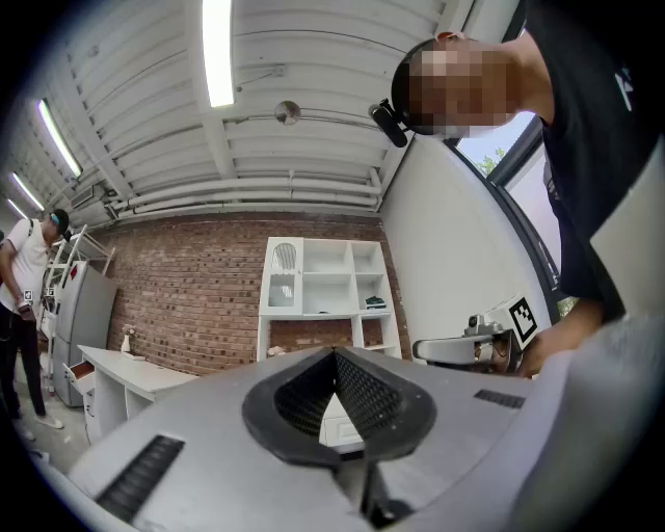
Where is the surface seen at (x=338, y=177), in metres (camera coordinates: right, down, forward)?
(0.065, -1.145, 1.854)

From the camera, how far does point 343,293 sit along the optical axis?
4.737 ft

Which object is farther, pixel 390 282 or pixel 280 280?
pixel 390 282

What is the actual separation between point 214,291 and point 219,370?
732 millimetres

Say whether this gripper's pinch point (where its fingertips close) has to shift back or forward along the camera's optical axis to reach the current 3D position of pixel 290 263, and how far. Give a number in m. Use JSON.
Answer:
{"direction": "forward", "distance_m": 1.124}

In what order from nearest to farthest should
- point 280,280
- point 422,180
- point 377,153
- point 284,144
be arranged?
point 280,280 < point 422,180 < point 284,144 < point 377,153

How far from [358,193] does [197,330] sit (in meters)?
2.270

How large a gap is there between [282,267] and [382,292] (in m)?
0.857

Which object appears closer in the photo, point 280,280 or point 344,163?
point 280,280

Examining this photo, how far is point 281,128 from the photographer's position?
4.123ft

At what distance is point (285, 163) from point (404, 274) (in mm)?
1880

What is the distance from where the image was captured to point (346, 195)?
1.688 metres

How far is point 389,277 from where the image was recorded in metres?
1.699

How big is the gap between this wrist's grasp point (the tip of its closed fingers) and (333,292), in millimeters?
1337

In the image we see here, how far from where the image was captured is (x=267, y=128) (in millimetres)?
1232

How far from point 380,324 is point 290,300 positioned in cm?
83.7

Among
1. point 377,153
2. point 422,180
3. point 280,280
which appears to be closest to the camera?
point 280,280

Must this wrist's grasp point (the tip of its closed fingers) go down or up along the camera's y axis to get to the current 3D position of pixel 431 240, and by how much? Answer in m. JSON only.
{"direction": "up", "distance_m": 0.280}

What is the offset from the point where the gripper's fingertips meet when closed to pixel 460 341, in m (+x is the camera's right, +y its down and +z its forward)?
(0.145, 0.037, 0.038)

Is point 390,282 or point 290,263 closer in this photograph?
point 290,263

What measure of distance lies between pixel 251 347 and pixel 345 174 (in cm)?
216.4

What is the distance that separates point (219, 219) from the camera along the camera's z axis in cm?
167.0

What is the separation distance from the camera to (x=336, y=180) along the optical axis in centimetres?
189.2

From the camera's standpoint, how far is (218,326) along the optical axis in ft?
3.887

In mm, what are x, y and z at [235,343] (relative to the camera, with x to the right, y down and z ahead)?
(-847, 670, 1156)

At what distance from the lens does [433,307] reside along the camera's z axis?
1.199 metres

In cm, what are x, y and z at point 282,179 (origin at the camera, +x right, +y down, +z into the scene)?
(-52.4, -89.8, 145.4)
